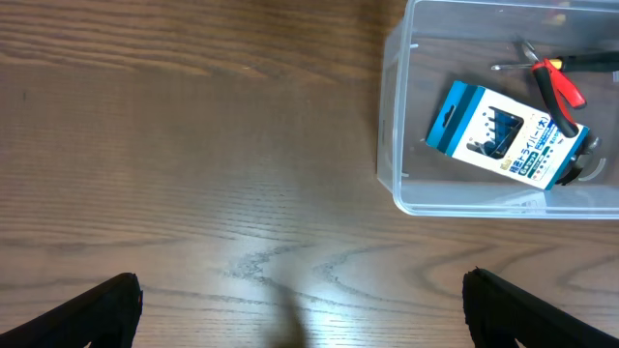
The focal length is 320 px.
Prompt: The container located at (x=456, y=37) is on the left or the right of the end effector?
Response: Right for the container located at (x=456, y=37).

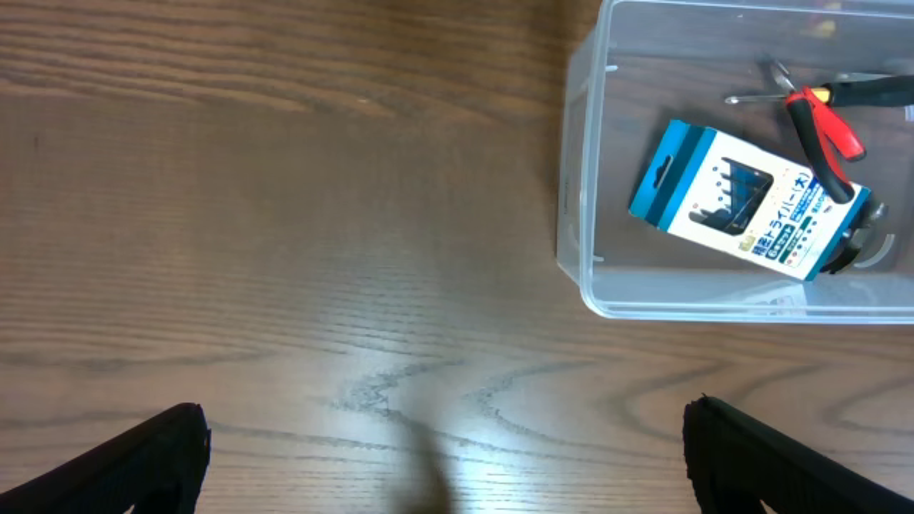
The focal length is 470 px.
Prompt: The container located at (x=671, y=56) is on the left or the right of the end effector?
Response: Right for the container located at (x=671, y=56).

